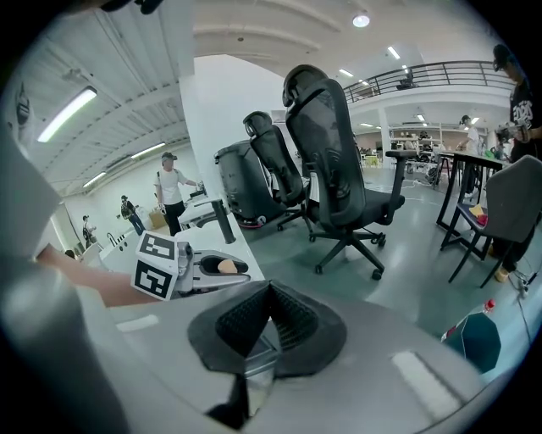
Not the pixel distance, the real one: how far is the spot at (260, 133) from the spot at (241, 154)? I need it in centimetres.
roughly 48.2 cm
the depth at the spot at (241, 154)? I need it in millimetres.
1289 mm or so.
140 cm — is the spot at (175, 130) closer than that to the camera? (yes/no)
no
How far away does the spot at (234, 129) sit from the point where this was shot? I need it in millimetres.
The camera is 1666 mm from the spot at (234, 129).
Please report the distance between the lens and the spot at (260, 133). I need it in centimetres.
Approximately 87.0 cm.
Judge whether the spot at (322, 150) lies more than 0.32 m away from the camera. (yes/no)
yes
